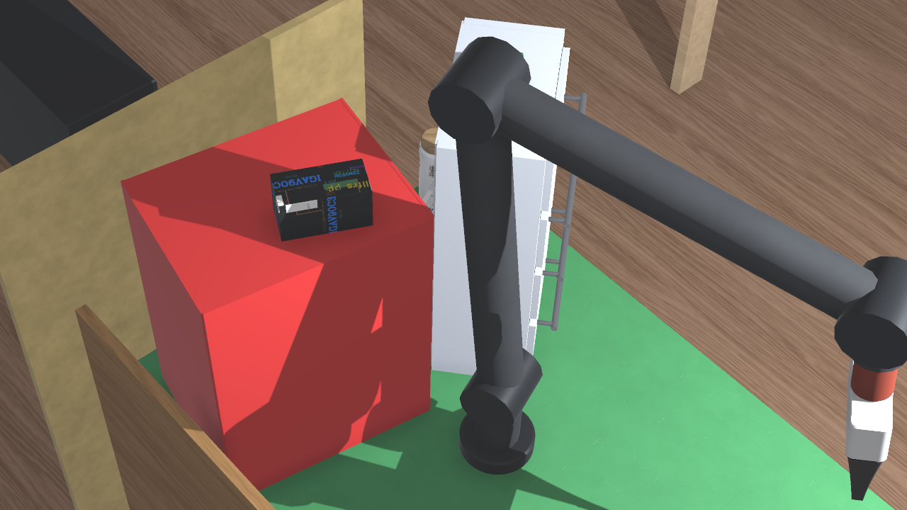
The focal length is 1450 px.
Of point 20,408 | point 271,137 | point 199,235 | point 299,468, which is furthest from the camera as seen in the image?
point 20,408

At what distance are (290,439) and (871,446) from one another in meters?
0.894

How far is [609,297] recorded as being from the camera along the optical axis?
2600 mm

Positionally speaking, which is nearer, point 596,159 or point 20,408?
point 596,159

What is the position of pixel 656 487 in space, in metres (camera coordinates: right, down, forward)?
(0.328, 0.376, 2.342)

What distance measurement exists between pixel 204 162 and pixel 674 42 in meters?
2.648

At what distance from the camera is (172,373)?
7.715ft

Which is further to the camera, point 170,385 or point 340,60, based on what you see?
point 340,60

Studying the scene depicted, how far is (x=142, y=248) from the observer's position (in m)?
2.156

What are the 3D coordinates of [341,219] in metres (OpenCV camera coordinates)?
(-0.156, -0.049, 2.028)

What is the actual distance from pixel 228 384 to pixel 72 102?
1690 mm

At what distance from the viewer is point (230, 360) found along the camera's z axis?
204.5 cm

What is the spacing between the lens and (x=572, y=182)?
231.5cm

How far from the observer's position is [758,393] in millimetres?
3632

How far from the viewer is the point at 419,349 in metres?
2.285

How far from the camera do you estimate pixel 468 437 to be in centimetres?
235.5

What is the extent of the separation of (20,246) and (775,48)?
105.35 inches

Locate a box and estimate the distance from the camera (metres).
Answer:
[322,200], 1.988 metres
